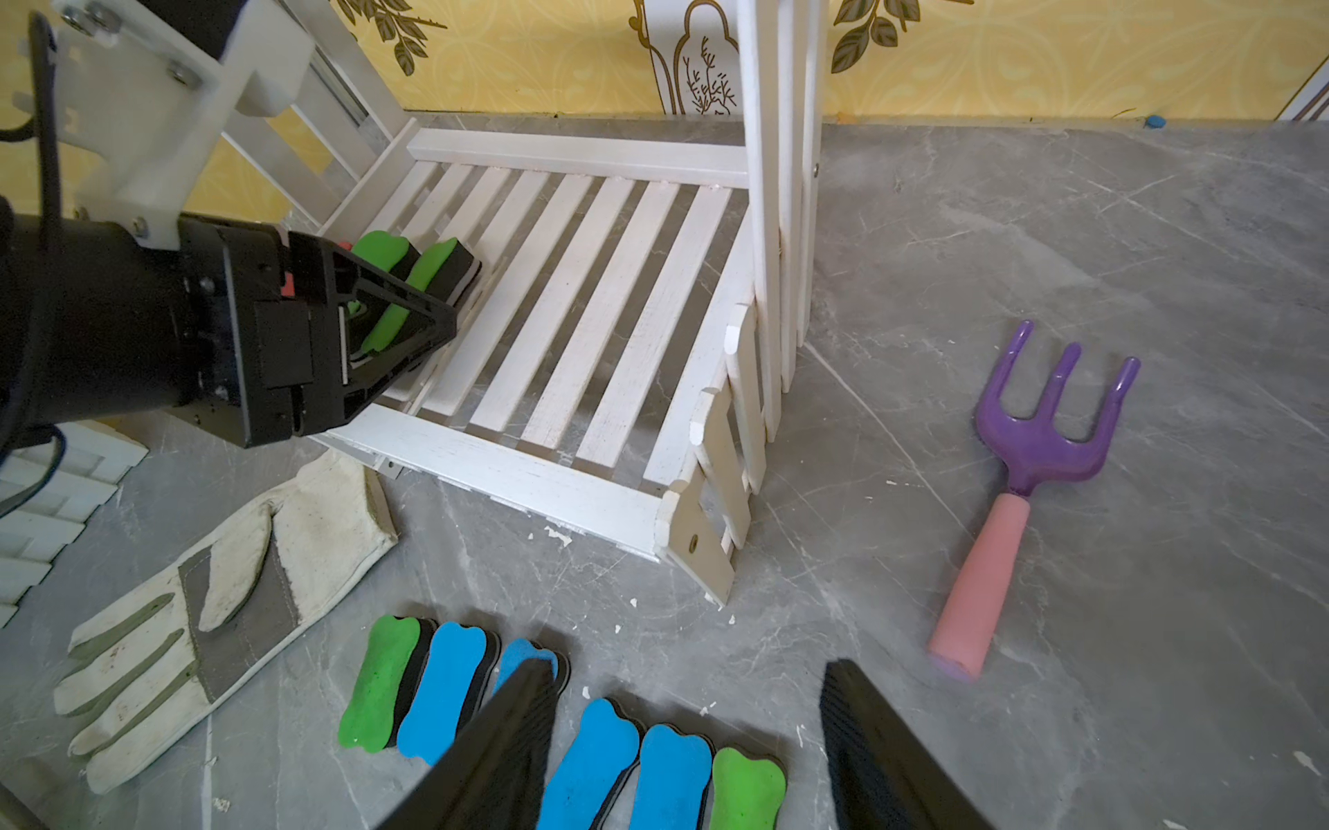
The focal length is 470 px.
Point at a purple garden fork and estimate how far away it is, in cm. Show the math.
Location: (1040, 456)
Endpoints: (952, 676), (1074, 343)
Apparent size = √((1074 - 952)² + (676 - 343)²) = 355 px
Physical size ≈ 21.4 cm
Depth = focal length × physical size / apparent size = 470 × 21.4 / 355 = 28.3 cm
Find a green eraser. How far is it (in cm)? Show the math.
Location: (749, 782)
Endpoints: (714, 788), (785, 792)
Apparent size = √((785 - 714)² + (792 - 788)²) = 71 px
Physical size ≈ 3.6 cm
Depth = focal length × physical size / apparent size = 470 × 3.6 / 71 = 23.8 cm
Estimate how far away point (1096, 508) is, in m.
0.28
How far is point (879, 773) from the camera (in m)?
0.07
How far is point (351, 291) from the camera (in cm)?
17.7
